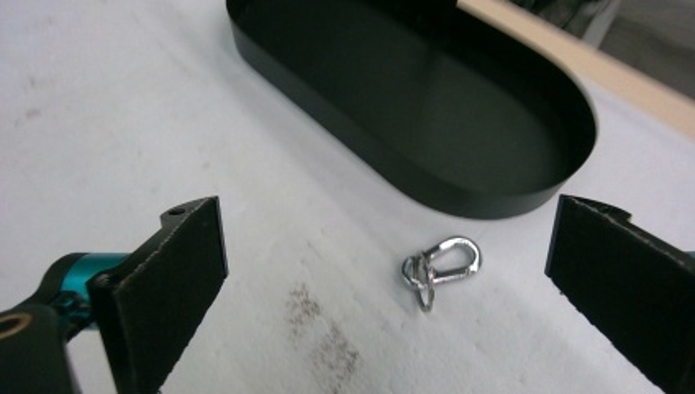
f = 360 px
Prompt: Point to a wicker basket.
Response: I can't answer that: there isn't a wicker basket in the photo.

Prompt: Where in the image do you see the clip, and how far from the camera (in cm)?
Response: 441,265, 19.9 cm

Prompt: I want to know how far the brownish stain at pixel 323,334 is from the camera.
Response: 17.6 cm.

